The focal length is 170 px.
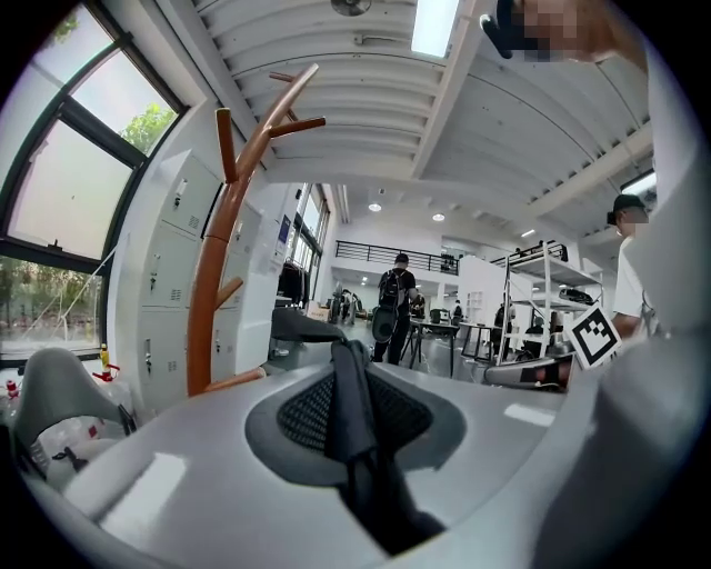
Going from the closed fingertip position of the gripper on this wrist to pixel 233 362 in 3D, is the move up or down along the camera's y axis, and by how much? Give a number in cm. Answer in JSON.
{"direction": "down", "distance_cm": 71.1}

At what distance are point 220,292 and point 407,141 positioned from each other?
7.012ft

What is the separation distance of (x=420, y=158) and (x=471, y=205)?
1004 millimetres

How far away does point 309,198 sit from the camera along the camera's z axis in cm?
447.8

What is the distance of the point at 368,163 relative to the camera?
1773 mm

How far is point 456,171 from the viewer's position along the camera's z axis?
1.659 meters

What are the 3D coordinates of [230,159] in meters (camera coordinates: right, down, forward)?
(-0.151, -0.152, 0.151)

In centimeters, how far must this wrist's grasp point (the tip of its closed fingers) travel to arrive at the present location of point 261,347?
198.5

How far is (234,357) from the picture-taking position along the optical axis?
132.0 cm

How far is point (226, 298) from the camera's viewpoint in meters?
0.212

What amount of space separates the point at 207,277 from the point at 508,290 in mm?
2619

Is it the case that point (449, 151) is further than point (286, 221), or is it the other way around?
point (286, 221)

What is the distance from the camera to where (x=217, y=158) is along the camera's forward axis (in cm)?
110.0

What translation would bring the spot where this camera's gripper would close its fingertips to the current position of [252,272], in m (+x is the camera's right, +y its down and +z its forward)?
(-0.975, -0.144, 1.370)

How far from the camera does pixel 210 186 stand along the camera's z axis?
0.788m

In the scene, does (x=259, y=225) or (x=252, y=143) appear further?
(x=259, y=225)

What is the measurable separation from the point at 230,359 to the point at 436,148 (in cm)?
298.6

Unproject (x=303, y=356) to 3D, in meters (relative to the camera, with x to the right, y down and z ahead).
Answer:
(-0.710, 1.078, 2.268)

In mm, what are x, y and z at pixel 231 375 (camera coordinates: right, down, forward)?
(-1148, 883, 1265)

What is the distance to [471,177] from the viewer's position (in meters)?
1.657

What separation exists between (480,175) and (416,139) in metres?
0.955

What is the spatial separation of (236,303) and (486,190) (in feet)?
10.475

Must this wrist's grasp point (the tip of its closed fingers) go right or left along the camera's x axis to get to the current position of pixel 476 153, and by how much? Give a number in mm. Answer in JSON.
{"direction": "right", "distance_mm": 1351}

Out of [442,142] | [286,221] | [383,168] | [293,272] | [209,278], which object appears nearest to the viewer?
[209,278]

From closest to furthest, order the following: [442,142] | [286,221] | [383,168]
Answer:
[442,142]
[383,168]
[286,221]

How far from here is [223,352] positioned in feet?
3.827

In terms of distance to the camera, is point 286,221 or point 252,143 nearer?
point 252,143
